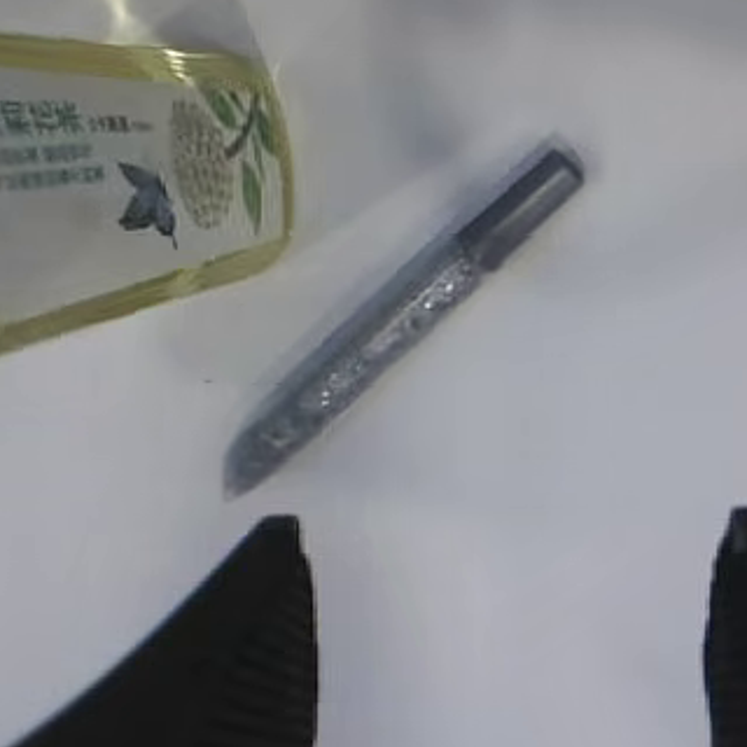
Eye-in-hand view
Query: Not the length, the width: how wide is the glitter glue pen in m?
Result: 0.018 meters
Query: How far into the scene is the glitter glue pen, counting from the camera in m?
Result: 0.289 meters
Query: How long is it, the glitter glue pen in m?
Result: 0.129 meters
